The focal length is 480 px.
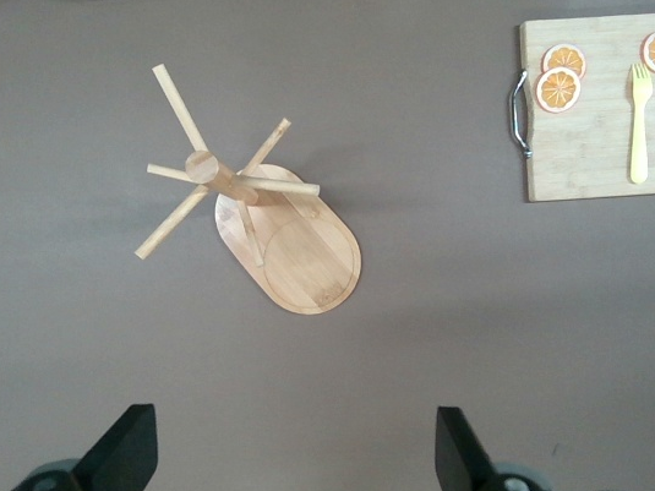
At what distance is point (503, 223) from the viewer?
65.0 cm

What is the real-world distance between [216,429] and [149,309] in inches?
7.30

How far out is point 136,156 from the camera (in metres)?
0.624

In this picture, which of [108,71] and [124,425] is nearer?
[124,425]

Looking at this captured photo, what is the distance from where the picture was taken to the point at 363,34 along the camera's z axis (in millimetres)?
635

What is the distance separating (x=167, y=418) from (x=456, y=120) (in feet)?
1.838

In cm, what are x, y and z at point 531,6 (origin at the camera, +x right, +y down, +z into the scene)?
(27.7, -32.3, 64.4)

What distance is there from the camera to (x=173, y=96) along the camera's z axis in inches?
14.47

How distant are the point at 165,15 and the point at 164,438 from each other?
0.564 meters

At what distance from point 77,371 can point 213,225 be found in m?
0.267

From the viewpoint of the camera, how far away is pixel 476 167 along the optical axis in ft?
2.120

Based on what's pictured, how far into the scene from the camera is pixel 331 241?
0.630 metres

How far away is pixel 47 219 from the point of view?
0.620 m

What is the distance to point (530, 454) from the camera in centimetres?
65.9

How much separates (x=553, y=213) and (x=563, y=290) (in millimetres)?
108

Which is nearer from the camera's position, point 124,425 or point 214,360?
point 124,425

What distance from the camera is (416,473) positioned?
0.652 metres

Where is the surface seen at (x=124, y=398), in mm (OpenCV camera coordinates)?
(-273, 206, 630)

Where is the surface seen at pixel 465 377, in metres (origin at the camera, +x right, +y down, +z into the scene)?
(0.191, 0.183, 0.652)

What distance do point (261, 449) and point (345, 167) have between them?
40.1 cm

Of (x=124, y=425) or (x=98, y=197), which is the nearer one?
(x=124, y=425)
